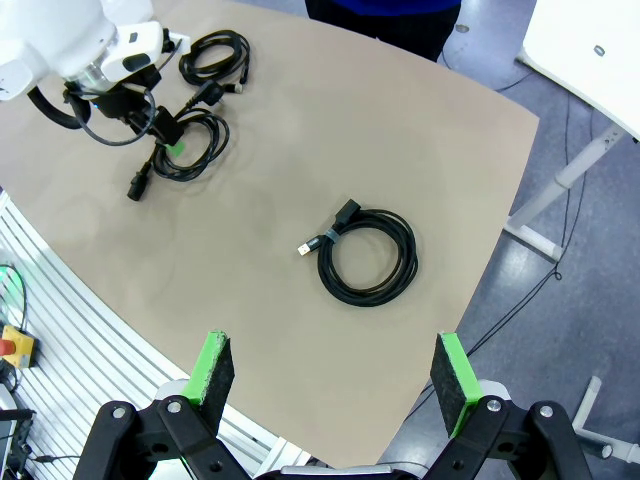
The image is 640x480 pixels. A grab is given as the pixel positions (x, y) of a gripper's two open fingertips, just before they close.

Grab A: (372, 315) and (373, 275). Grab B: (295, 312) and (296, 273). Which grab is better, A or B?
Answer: A

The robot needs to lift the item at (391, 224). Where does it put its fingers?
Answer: [[388, 260], [423, 265]]

